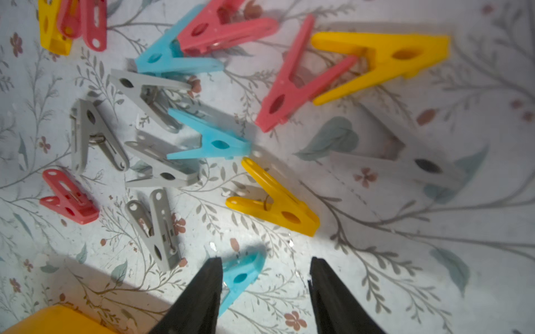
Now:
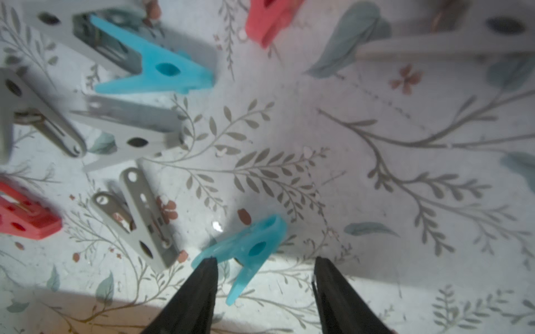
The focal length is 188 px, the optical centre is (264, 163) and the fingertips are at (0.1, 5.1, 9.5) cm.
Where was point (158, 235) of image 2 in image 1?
[168, 243]
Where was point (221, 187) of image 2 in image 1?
[221, 218]
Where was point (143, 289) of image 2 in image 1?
[148, 279]
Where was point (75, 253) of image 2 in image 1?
[103, 238]
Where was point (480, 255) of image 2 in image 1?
[410, 321]
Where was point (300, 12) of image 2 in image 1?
[297, 113]
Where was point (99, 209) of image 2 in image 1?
[129, 212]
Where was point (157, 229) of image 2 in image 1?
[169, 238]
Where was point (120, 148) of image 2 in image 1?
[155, 177]
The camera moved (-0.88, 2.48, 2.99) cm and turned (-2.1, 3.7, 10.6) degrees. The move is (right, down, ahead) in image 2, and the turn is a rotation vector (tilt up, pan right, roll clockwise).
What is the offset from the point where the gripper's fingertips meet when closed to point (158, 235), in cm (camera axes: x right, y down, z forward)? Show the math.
In image 1: (168, 243)
Lens distortion: small, but non-square pixels can throw off triangulation
Depth by eye ≈ 10.5 cm
Right of the camera ≈ -6.0 cm
Down from the camera ≈ 3.7 cm
From the fingertips = (right, down, depth) - fingertips = (-6.0, 3.7, 10.5) - (0.1, 5.1, 9.5) = (-6.1, -1.4, 1.0) cm
Between the fingers? no
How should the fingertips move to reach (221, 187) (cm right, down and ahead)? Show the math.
In image 1: (221, 218)
Lens distortion: small
Corrected for the turn = (221, 218) rotated by (2.1, -3.7, -10.6) degrees = (219, 219)
Disparity in y = 219 - 187 = 32 px
Pixels from centre = 219 - 163 = 56 px
Depth = (focal length * move down - pixels from centre * move ahead) / disparity = (188 * 2.48 - 56 * 2.99) / 32 = (466.24 - 167.44) / 32 = 298.8 / 32 = 9.3 cm
Right of the camera = (x - centre x) * depth / focal length = (221 - 264) * 9.3 / 188 = -2.1 cm
Down from the camera = (y - centre y) * depth / focal length = (187 - 163) * 9.3 / 188 = 1.2 cm
From the fingertips = (right, down, depth) - fingertips = (-2.1, 1.2, 9.3) - (0.1, 5.1, 9.5) = (-2.2, -3.9, -0.2) cm
Between the fingers? no
